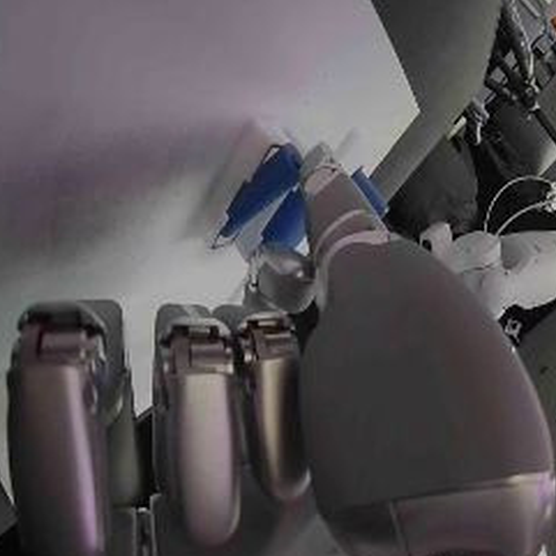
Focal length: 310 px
the surface at x=243, y=116 vs the surface at x=206, y=28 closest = The surface at x=206, y=28.
depth of the surface at x=54, y=287 = 105 millimeters.
depth margin the surface at x=185, y=266 over the surface at x=114, y=102 = 106 millimeters.
the surface at x=121, y=21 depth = 62 millimeters.
